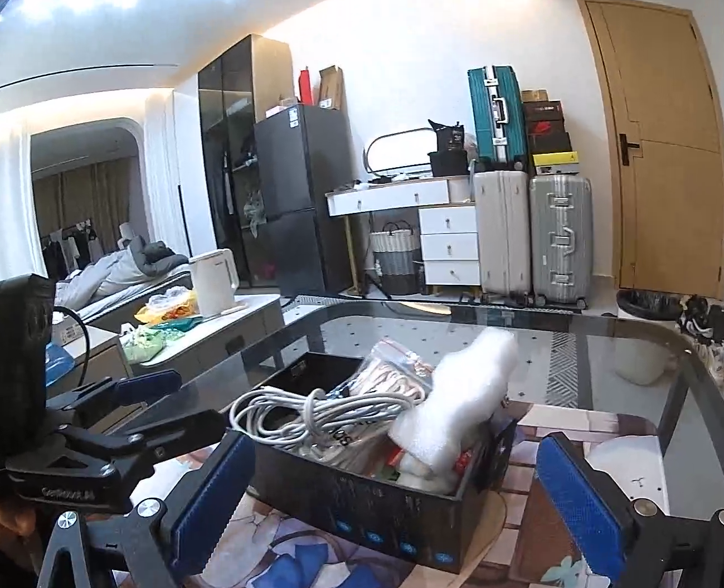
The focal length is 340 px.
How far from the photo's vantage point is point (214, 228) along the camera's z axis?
9.853 feet

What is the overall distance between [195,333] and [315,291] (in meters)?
1.528

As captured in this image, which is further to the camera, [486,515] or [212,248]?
[212,248]

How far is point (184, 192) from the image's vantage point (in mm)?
3047

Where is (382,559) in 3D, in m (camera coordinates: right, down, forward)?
(0.008, 0.154, 0.156)

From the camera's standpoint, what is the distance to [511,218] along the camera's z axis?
167.0cm

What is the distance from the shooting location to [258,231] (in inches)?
107.65

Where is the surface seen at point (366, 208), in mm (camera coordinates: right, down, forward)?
(21, -545, 2127)

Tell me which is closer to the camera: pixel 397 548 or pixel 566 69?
pixel 397 548

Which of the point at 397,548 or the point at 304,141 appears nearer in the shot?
the point at 397,548

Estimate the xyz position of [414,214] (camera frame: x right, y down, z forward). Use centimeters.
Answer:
(33.3, -52.2, 216.7)

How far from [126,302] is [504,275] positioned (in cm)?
201.7

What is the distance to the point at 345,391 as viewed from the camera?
0.777 feet

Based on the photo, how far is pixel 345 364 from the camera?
0.273 m

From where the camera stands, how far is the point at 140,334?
33.26 inches

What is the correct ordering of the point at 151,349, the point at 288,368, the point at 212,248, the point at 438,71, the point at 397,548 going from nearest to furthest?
1. the point at 397,548
2. the point at 288,368
3. the point at 151,349
4. the point at 438,71
5. the point at 212,248

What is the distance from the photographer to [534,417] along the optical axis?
10.25 inches

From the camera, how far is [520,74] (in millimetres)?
1720

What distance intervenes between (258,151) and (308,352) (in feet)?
8.335

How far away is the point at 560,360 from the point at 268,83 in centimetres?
292.7

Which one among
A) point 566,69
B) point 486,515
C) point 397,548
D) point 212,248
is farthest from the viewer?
point 212,248

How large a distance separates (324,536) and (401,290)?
2073 millimetres

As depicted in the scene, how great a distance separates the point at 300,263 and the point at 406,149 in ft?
3.637
